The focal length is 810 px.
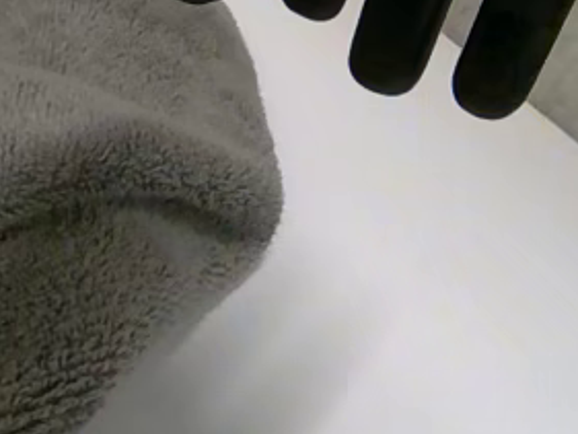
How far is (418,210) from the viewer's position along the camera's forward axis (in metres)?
0.42

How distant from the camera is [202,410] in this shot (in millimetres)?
244

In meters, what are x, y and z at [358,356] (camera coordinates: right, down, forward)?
(0.025, 0.051, 0.305)

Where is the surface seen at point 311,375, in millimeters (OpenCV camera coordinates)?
(7, 54, 283)

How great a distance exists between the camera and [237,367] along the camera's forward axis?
0.870 ft

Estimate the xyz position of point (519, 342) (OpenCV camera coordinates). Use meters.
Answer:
(0.102, 0.056, 0.376)

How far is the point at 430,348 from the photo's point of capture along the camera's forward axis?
333 millimetres

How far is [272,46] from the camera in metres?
0.48

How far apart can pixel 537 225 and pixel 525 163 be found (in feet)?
0.28

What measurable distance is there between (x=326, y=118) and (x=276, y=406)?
0.701 feet

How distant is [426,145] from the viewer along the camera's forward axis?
492 millimetres

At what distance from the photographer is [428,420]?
0.988 ft

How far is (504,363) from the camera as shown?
1.172 feet

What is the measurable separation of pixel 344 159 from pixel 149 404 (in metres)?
0.21

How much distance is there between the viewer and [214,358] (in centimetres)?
26.3
